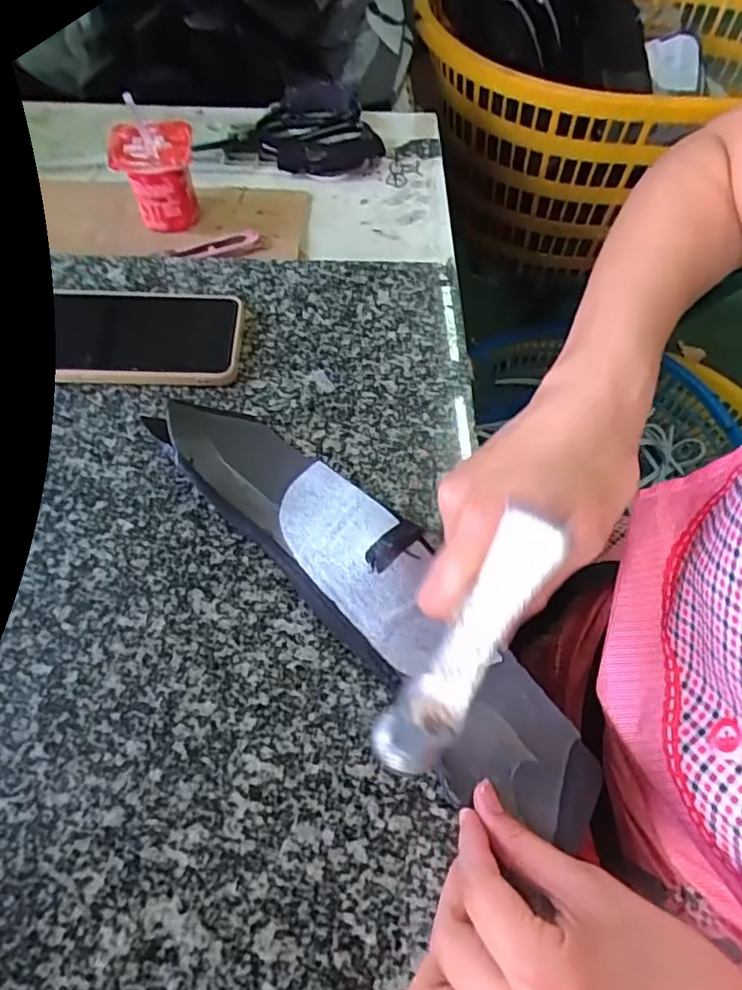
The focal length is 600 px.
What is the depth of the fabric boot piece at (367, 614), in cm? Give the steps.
Edge pixels: (215, 409), (583, 856)
Physical span ≈ 32.0 cm
Apparent span = √((583 - 215)² + (856 - 409)²) = 579 px
Depth = focal length × physical span / apparent span = 600 × 32.0 / 579 = 33.2 cm
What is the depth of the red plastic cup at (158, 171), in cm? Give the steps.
Edge pixels: (138, 106), (148, 229)
Physical span ≈ 10.2 cm
Apparent span = √((148 - 138)² + (229 - 106)²) = 123 px
Depth = focal length × physical span / apparent span = 600 × 10.2 / 123 = 49.8 cm
